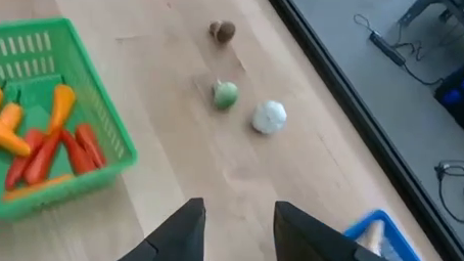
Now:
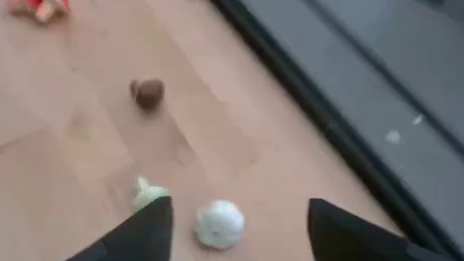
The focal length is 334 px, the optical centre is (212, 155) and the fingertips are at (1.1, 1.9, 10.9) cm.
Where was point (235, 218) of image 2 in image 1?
[282, 112]
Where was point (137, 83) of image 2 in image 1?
[219, 23]
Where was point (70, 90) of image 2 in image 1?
[166, 17]
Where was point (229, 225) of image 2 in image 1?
[278, 114]
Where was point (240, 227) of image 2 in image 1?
[284, 119]
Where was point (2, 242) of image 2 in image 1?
[127, 95]
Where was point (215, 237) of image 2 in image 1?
[267, 122]
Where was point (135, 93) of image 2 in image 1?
[216, 29]
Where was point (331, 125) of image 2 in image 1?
[339, 82]
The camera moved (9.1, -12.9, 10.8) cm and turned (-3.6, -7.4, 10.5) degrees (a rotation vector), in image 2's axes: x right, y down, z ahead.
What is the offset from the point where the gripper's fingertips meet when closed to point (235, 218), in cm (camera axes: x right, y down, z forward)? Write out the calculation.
Match in image 1: (282, 112)
Lens distortion: small
Corrected for the turn = (282, 112) rotated by (3.6, 7.4, -10.5) degrees = (318, 72)
Parallax in y = 72 - 218 = -146 px
Pixels from centre = 72 - 155 = -83 px
Depth = (focal length * move down - pixels from centre * move ahead) / parallax = (334 * (-12.9) - (-83) * 10.8) / (-146) = (-4308.6 - (-896.4)) / (-146) = -3412.2 / (-146) = 23.4 cm
Right of the camera = (x - centre x) * depth / focal length = (235 - 212) * 23.4 / 334 = 1.6 cm
Down from the camera = (y - centre y) * depth / focal length = (218 - 155) * 23.4 / 334 = 4.4 cm
From the fingertips = (right, down, depth) - fingertips = (1.6, 4.4, 23.4) - (1.1, 1.9, 10.9) = (0.5, 2.5, 12.5) cm
Between the fingers? no
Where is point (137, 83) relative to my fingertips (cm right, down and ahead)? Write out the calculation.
Match in image 1: (219, 23)
Lens distortion: small
Corrected for the turn = (219, 23) rotated by (3.6, 7.4, -10.5) degrees = (236, -6)
Parallax in x = 236 - 137 = 99 px
Pixels from centre = 236 - 212 = 24 px
Depth = (focal length * move right - pixels from centre * move ahead) / parallax = (334 * 9.1 - 24 * 10.8) / 99 = (3039.4 - 259.2) / 99 = 2780.2 / 99 = 28.1 cm
Right of the camera = (x - centre x) * depth / focal length = (137 - 212) * 28.1 / 334 = -6.3 cm
Down from the camera = (y - centre y) * depth / focal length = (83 - 155) * 28.1 / 334 = -6.1 cm
From the fingertips = (right, down, depth) - fingertips = (-6.3, -6.1, 28.1) - (1.1, 1.9, 10.9) = (-7.4, -8.0, 17.2) cm
Between the fingers? no
